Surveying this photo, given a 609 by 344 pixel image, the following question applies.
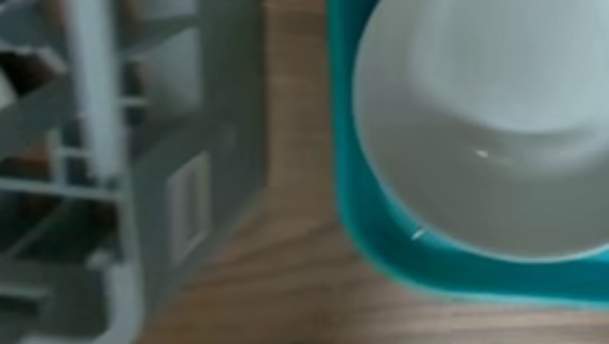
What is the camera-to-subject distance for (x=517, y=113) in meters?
0.274

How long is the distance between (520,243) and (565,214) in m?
0.022

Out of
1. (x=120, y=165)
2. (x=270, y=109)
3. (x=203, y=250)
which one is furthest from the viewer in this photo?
(x=270, y=109)

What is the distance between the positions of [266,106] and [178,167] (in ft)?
0.240

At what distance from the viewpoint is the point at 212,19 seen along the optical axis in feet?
0.833

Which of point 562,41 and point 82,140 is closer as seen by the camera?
point 562,41

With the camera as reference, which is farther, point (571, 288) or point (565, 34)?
point (571, 288)

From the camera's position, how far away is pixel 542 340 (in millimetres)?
327

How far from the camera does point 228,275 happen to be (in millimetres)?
357

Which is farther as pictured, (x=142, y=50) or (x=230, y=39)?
(x=230, y=39)

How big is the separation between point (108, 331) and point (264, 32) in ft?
0.408

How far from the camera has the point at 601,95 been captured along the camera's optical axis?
0.261 meters

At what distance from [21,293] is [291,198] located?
0.354 ft

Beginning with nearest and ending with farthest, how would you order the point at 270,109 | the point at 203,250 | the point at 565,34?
the point at 565,34, the point at 203,250, the point at 270,109

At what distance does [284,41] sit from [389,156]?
68 millimetres

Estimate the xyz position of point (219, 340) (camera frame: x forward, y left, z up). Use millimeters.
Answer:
(375, 39, -81)

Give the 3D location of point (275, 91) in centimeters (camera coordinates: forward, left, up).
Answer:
(30.8, 1.1, 3.4)

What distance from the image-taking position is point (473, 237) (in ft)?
0.872

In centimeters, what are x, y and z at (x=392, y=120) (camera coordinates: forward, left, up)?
(26.6, -3.2, 1.9)

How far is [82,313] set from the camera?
26.3 cm

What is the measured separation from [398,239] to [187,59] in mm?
124

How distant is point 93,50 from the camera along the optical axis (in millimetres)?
202

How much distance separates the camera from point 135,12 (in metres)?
0.221
